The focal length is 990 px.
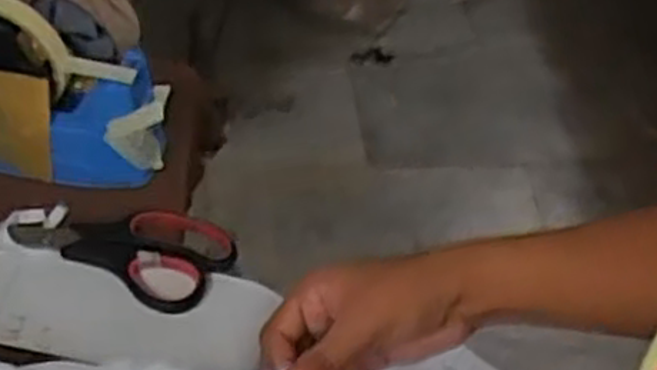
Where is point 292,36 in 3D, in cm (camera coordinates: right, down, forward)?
(-7.6, -31.0, 205.9)

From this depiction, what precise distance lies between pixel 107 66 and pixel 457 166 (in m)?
1.261

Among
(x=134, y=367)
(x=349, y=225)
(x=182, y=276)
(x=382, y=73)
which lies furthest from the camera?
(x=382, y=73)

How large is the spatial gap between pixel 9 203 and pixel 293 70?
131.7 cm

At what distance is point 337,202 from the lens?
1.764m

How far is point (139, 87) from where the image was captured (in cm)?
59.8

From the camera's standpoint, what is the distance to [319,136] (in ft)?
6.074

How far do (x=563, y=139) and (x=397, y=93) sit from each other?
12.86 inches

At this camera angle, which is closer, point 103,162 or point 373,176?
point 103,162

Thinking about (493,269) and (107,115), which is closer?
(493,269)

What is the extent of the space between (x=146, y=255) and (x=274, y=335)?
0.346 ft

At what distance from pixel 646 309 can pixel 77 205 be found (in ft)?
1.158

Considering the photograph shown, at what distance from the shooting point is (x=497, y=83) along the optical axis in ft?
6.368

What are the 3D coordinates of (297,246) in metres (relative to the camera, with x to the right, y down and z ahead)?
(-0.053, 0.106, 1.711)

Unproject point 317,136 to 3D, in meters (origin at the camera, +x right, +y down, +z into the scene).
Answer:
(-0.020, -0.091, 1.851)

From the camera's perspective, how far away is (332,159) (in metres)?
1.813

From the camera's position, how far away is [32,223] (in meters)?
0.596

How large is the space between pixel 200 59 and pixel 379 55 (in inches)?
14.07

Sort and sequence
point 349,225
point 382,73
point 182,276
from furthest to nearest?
point 382,73
point 349,225
point 182,276

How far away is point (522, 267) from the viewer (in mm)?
508

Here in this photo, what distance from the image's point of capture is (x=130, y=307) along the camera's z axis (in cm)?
56.1

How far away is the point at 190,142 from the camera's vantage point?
2.161ft
